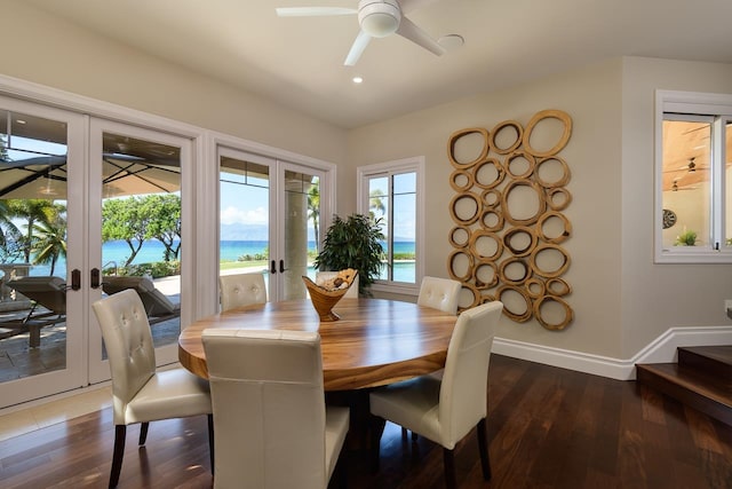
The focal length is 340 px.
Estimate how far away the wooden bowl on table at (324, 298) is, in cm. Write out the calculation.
Opposite edges: (302, 278), (353, 279)
Actual size ≈ 30.9 cm
Size in the image = sqrt((353 - 302)^2 + (279 - 278)^2) = 51 px
Depth = focal length * actual size / size in the image = 340 * 30.9 / 51 = 206.0 cm
